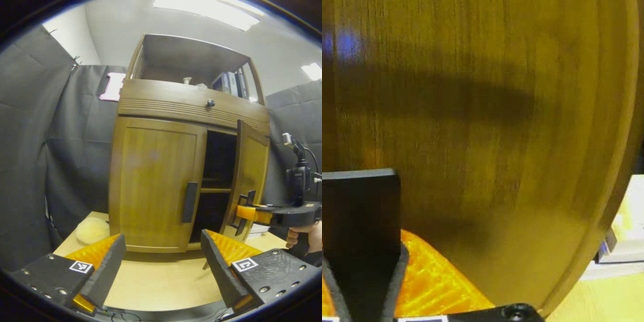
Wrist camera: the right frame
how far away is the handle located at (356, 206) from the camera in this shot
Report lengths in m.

0.102m.

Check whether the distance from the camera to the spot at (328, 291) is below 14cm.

Yes.

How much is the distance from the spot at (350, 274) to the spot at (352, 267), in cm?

0.4cm.

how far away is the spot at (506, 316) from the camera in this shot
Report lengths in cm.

7.9cm.

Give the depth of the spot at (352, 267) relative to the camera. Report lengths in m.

0.102m.

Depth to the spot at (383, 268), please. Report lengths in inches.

4.1in.

